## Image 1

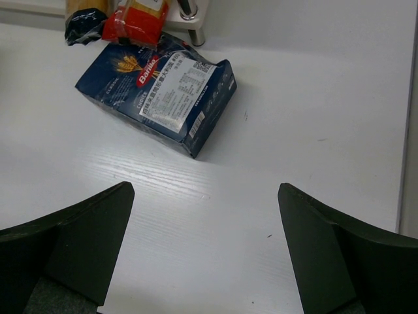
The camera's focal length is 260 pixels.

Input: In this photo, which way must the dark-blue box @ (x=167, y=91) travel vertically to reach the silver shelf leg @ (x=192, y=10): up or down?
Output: up
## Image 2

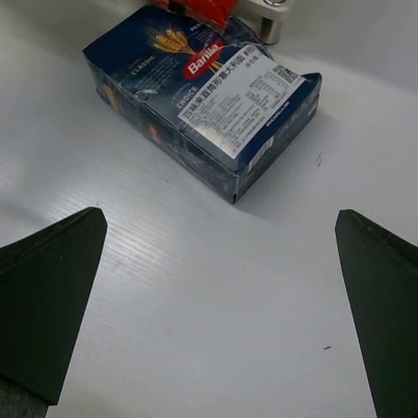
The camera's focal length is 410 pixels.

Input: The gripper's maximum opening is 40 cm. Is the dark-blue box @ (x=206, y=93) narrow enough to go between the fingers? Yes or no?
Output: yes
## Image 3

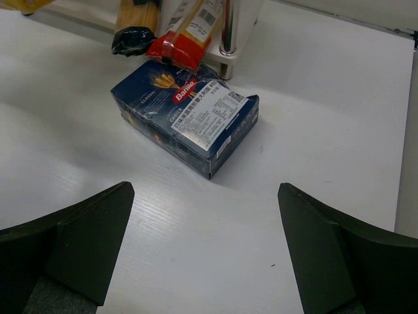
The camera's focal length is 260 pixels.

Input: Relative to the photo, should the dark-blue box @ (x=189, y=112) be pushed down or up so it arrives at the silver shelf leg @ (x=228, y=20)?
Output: up
